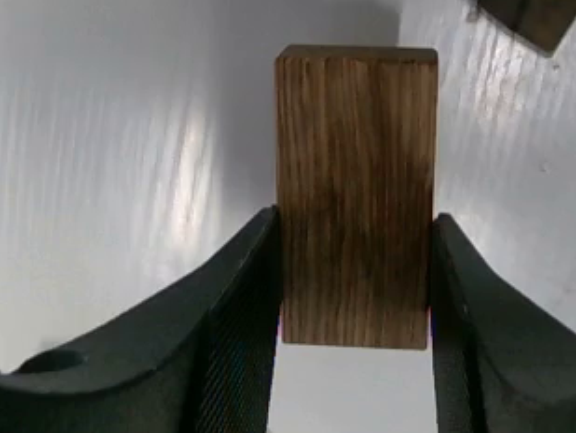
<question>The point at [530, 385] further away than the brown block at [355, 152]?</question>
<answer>no</answer>
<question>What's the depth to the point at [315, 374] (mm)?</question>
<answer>around 195 mm</answer>
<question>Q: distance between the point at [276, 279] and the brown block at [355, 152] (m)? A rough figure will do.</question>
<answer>around 0.03 m</answer>
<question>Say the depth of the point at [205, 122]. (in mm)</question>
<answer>around 164 mm</answer>
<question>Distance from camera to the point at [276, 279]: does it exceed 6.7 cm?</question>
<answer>yes</answer>
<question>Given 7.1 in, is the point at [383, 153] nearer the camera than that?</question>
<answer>yes</answer>
